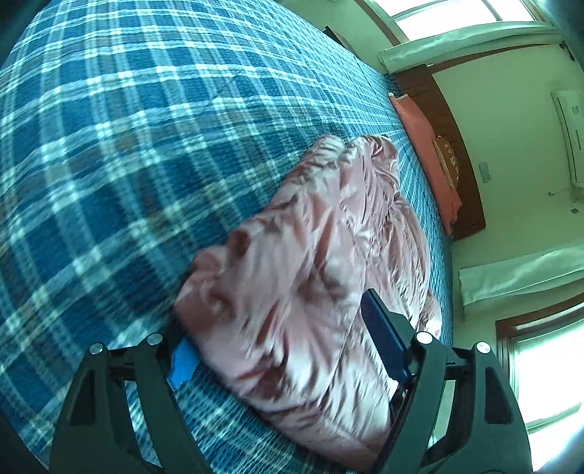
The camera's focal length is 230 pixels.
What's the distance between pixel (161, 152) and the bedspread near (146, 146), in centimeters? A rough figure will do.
approximately 1 centimeter
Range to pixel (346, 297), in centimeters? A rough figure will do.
approximately 12 centimeters
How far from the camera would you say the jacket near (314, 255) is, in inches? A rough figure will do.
approximately 5 inches
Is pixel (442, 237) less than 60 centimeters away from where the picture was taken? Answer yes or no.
no
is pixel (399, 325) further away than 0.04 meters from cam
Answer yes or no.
yes
